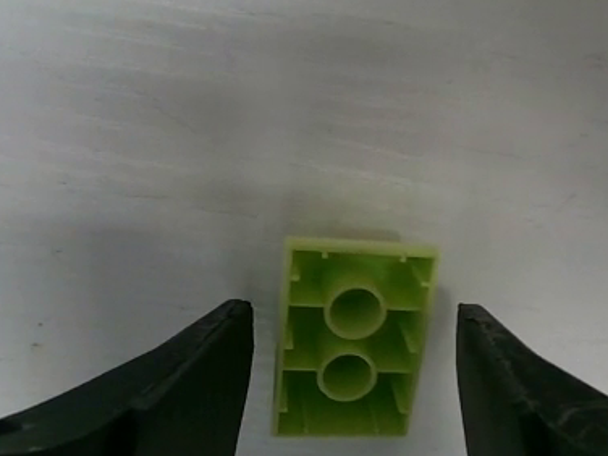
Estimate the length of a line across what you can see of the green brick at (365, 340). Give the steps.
Physical size: about 3.1 cm
Edge pixels: (280, 334), (424, 345)
Size in the image = sqrt((424 - 280)^2 + (345 - 334)^2) = 144 px
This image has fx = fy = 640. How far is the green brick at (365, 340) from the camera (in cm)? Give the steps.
Distance from the camera = focal length * physical size / size in the image = 640 * 3.1 / 144 = 13.8 cm
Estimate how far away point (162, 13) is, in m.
0.126
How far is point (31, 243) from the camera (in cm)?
13.9
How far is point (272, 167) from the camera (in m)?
0.141
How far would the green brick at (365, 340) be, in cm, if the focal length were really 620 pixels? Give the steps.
Distance from the camera = focal length * physical size / size in the image = 620 * 3.1 / 144 = 13.3 cm
